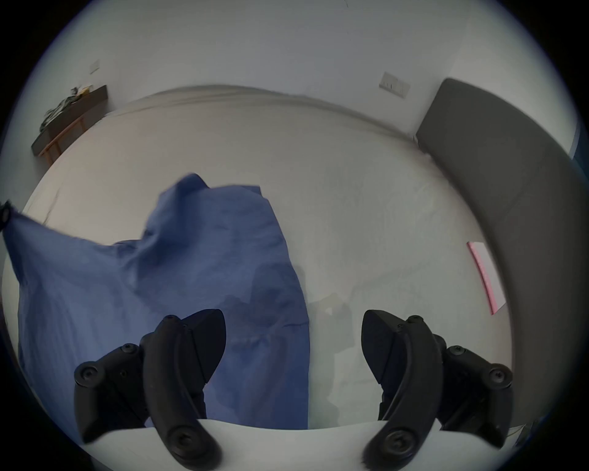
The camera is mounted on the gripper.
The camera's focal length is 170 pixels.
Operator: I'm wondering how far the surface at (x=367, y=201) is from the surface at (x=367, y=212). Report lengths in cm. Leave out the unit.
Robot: 2.8
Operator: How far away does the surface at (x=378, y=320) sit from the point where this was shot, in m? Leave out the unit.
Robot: 0.099
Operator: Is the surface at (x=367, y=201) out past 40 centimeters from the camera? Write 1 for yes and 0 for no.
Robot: 0
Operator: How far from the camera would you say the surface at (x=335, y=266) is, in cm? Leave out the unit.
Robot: 20.8
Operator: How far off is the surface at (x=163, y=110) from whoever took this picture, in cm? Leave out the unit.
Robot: 43.2
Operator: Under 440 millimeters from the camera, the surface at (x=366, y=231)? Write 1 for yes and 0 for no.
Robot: 1
